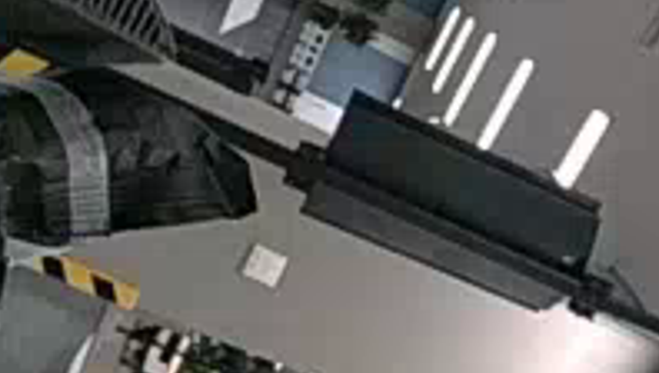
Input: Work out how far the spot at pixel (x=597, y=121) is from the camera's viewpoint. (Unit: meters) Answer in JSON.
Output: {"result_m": 4.225}
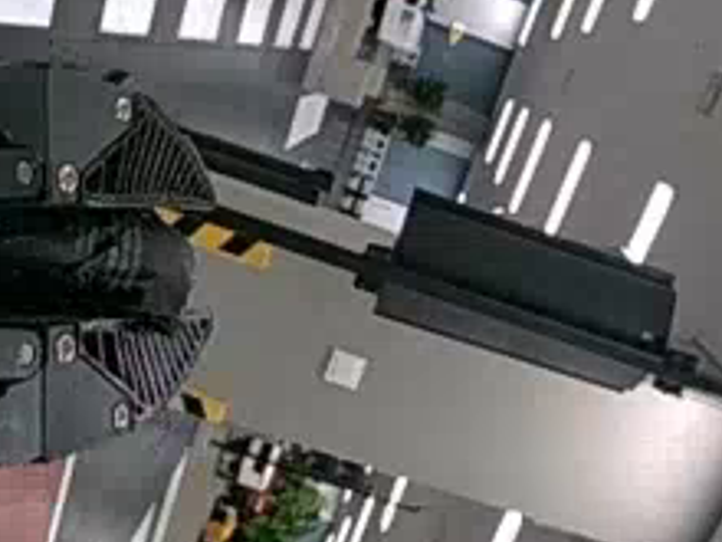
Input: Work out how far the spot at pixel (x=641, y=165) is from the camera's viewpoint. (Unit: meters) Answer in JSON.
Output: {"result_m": 4.666}
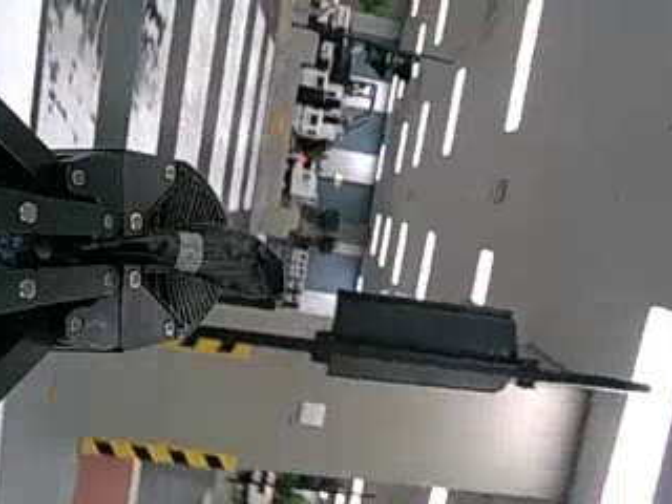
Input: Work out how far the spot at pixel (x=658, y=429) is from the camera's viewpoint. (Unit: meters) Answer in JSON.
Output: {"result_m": 1.925}
